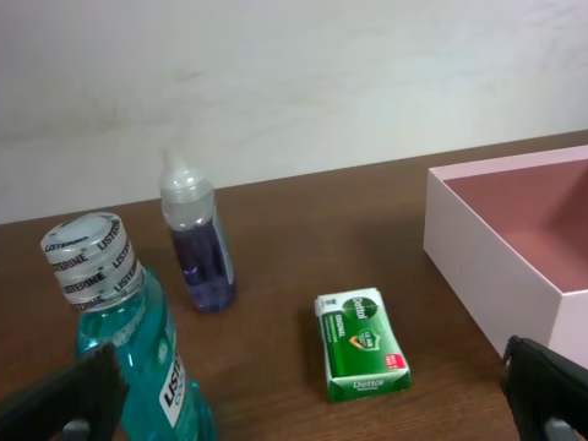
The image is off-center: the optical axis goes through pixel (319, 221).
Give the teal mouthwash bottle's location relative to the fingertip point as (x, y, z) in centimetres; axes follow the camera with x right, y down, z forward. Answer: (-8.4, -0.6, 6.9)
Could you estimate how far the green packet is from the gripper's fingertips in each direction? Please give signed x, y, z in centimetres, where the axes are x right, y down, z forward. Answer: (3.5, 6.6, 17.3)
